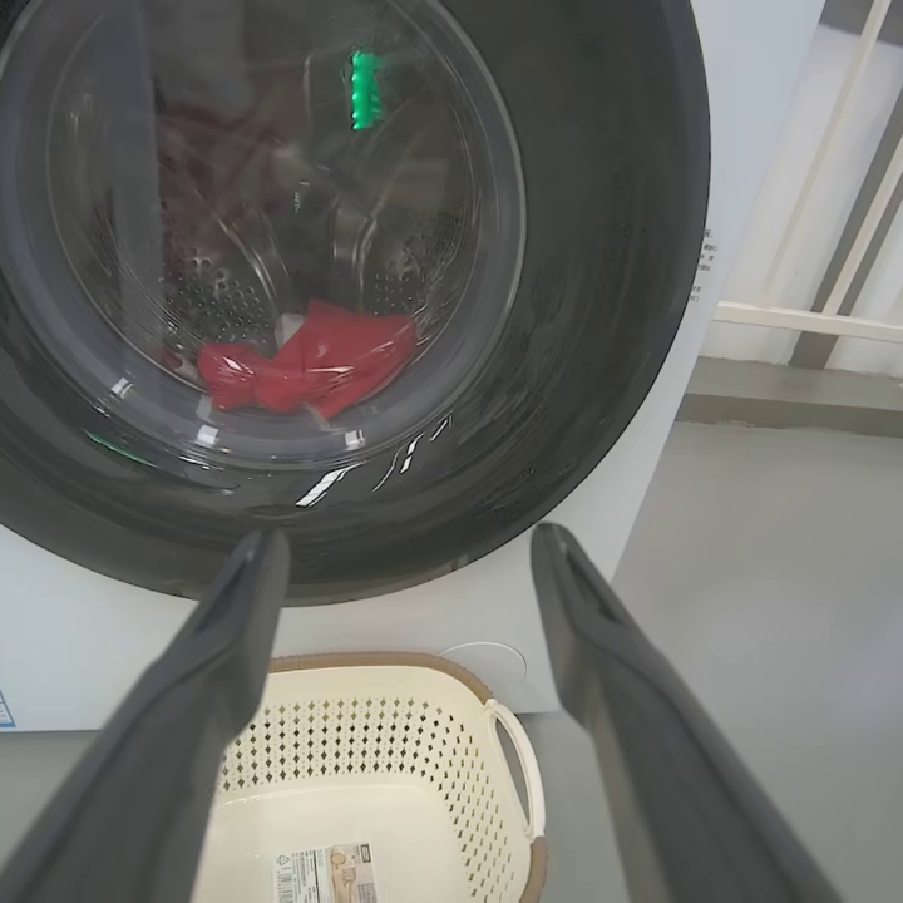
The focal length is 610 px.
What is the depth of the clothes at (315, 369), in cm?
48.4
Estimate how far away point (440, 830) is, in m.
0.55
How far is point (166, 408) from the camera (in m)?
0.46
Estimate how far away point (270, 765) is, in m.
0.56
